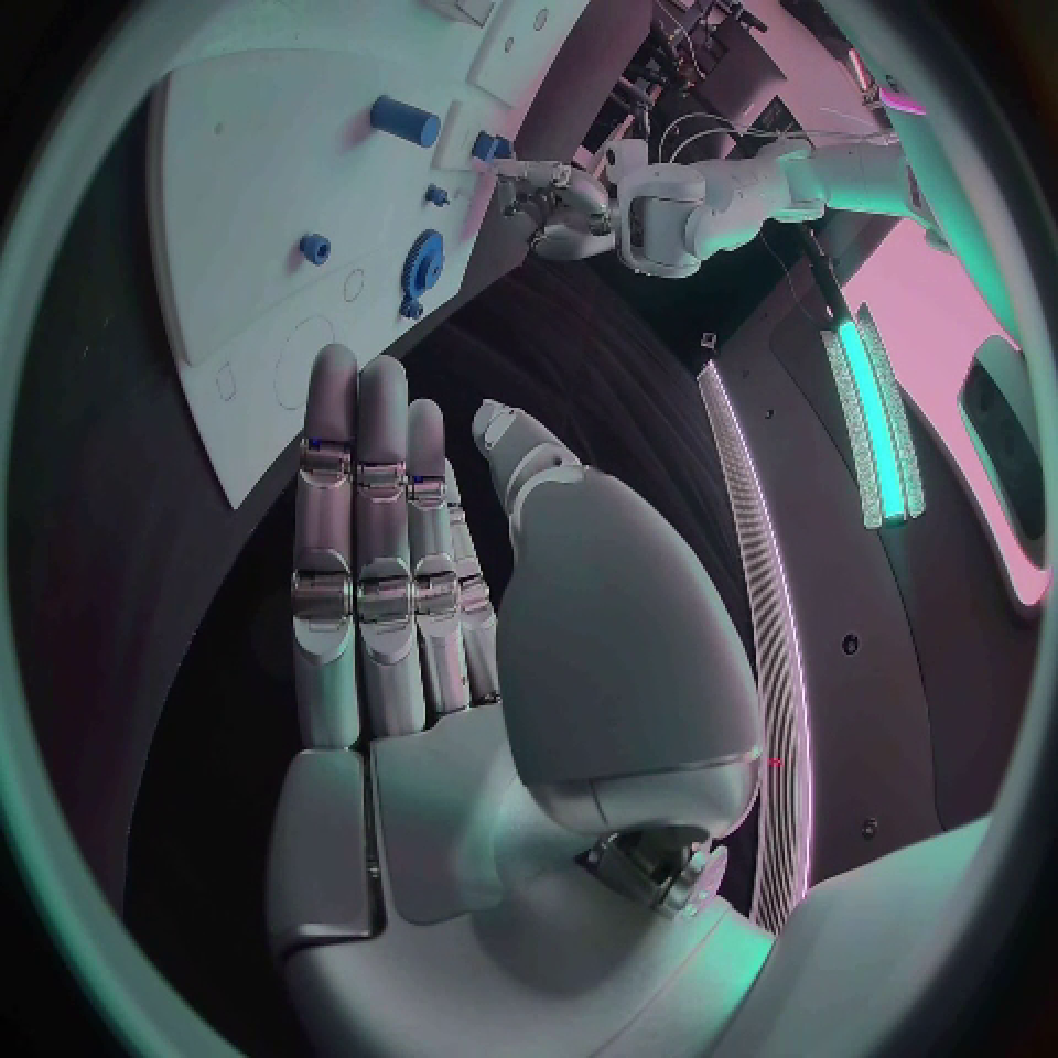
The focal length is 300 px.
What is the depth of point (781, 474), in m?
1.632
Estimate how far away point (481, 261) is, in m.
0.434
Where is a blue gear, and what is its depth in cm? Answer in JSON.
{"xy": [424, 263], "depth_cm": 23.8}
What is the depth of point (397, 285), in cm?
23.8
